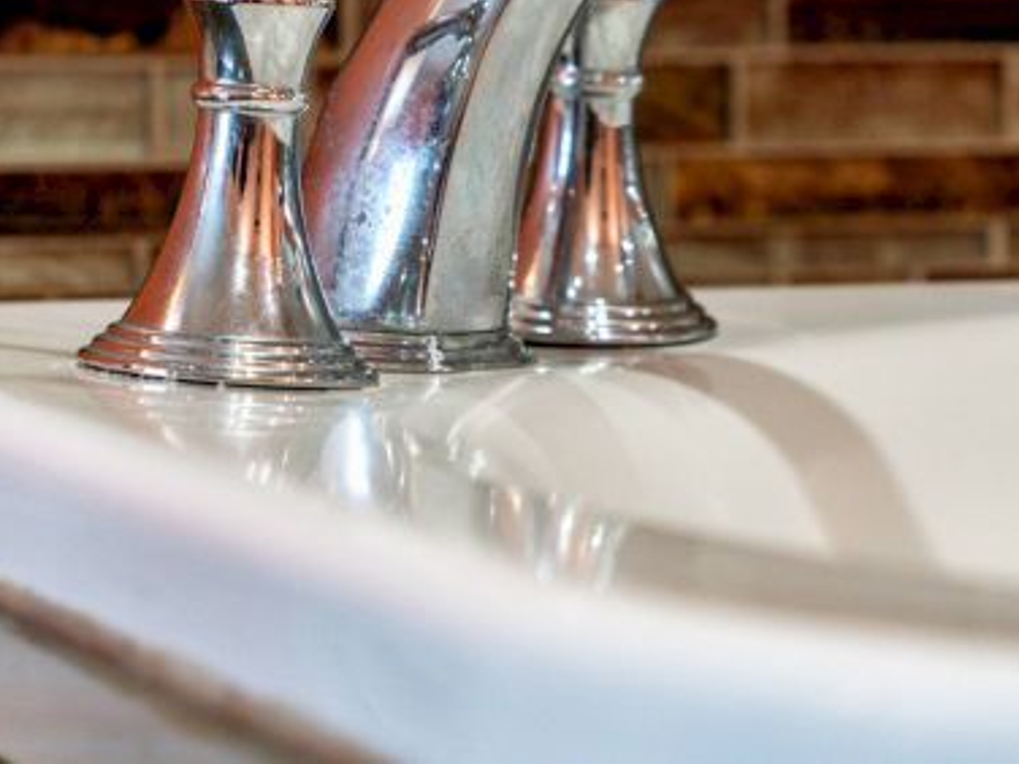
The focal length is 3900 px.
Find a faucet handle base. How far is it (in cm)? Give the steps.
Position in the image: (223, 358)
Edge pixels: (79, 350), (372, 372)
Size in the image = sqrt((372 - 79)**2 + (372 - 350)**2) = 294 px
True size ~ 5.2 cm
Depth = focal length * true size / size in the image = 3900 * 5.2 / 294 = 69.0 cm
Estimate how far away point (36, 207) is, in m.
1.067
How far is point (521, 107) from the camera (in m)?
0.721
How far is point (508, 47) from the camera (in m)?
0.718
